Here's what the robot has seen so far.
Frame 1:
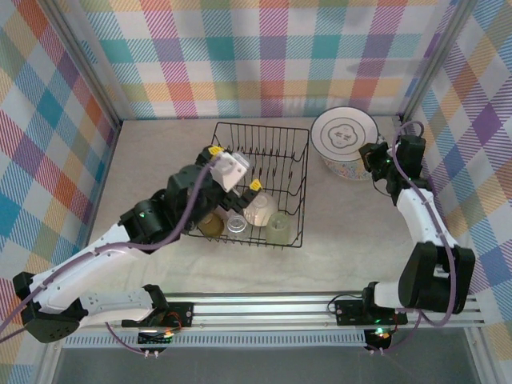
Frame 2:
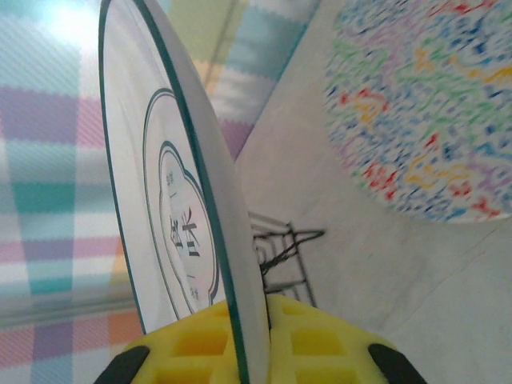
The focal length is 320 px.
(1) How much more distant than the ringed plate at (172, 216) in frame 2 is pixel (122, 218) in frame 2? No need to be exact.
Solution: Roughly 0.06 m.
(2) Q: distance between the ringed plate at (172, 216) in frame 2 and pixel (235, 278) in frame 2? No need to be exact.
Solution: Roughly 0.10 m.
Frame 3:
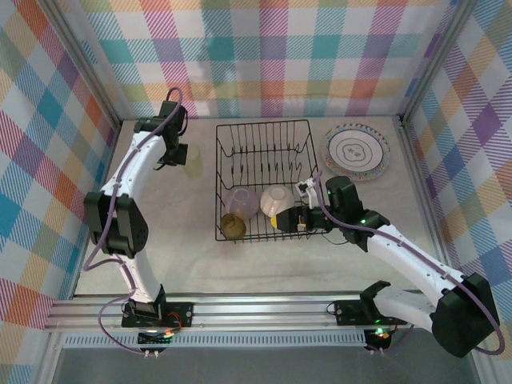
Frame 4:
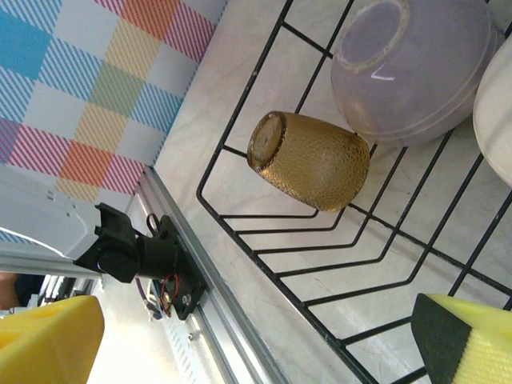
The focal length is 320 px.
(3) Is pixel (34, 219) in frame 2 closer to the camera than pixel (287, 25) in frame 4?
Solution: No.
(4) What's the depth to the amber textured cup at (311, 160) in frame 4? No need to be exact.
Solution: Roughly 0.23 m.
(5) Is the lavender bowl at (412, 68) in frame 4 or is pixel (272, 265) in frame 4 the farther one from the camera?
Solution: Pixel (272, 265) in frame 4.
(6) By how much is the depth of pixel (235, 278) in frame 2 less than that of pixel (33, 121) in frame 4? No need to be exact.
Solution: 0.54 m.
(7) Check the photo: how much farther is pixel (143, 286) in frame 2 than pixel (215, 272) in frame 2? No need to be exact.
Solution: Roughly 0.09 m.
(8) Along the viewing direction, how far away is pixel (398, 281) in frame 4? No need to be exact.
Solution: Roughly 0.24 m.
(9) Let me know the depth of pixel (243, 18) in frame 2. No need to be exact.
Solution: Roughly 0.39 m.
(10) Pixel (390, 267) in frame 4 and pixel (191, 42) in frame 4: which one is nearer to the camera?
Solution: Pixel (390, 267) in frame 4.
